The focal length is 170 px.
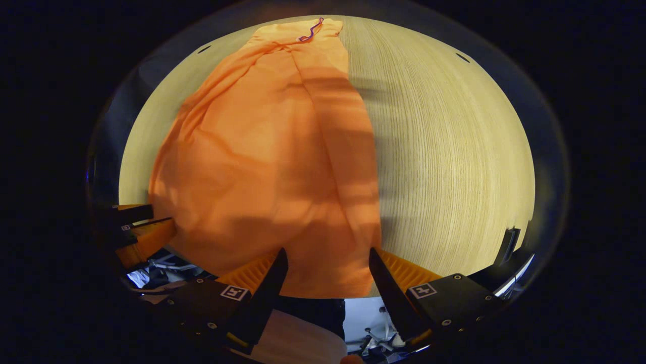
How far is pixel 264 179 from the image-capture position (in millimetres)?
145

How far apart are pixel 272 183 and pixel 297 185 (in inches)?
0.90

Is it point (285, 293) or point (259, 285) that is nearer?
point (259, 285)

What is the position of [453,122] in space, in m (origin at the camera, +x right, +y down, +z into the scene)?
(0.173, -0.096, 0.147)

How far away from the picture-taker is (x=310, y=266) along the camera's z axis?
0.463 feet

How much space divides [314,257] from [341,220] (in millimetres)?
49

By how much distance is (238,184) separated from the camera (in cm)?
14.5

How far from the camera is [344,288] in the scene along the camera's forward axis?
0.137 metres

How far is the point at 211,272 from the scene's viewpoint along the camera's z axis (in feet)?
0.433

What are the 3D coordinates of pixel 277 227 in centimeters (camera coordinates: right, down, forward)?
(-4.3, 4.4, 14.1)

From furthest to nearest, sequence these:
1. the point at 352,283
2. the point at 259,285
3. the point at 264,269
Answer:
the point at 352,283
the point at 264,269
the point at 259,285

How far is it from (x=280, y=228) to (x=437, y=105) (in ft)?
0.834

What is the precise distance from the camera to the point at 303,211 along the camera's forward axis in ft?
0.473

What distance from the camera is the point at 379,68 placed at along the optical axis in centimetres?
16.0

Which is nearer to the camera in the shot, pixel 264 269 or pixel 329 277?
pixel 264 269

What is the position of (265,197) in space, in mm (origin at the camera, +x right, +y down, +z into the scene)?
(-54, 12, 142)

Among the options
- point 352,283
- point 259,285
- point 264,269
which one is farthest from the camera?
point 352,283

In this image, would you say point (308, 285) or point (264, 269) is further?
point (308, 285)

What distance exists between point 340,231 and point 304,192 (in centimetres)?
5.2

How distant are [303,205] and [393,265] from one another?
0.316 feet

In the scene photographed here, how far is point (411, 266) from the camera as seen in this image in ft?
0.310

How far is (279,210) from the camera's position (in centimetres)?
14.2

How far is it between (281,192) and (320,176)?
0.039m
